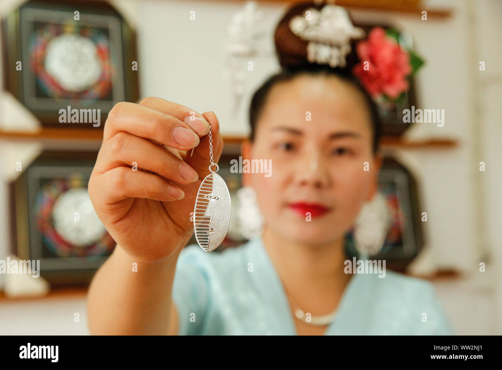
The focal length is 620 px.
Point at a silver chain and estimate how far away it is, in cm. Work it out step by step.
Location: (211, 153)
Edge pixels: (209, 125), (215, 173)
Apparent size = √((215 - 209)² + (173 - 125)²) = 48 px
Physical size ≈ 3.1 cm
Depth = focal length × physical size / apparent size = 620 × 3.1 / 48 = 40.0 cm
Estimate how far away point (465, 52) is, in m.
0.90
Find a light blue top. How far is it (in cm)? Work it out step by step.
Location: (267, 306)
Edge pixels: (172, 288), (443, 314)
Apparent size = √((443 - 172)² + (314 - 288)²) = 272 px
Physical size ≈ 28.1 cm
Depth = focal length × physical size / apparent size = 620 × 28.1 / 272 = 64.1 cm
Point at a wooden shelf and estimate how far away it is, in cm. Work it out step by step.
Location: (388, 144)
Edge pixels: (223, 140), (456, 144)
Apparent size = √((456 - 223)² + (144 - 140)²) = 233 px
Physical size ≈ 31.4 cm
Depth = focal length × physical size / apparent size = 620 × 31.4 / 233 = 83.6 cm
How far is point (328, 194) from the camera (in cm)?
61.8
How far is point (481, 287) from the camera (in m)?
0.89
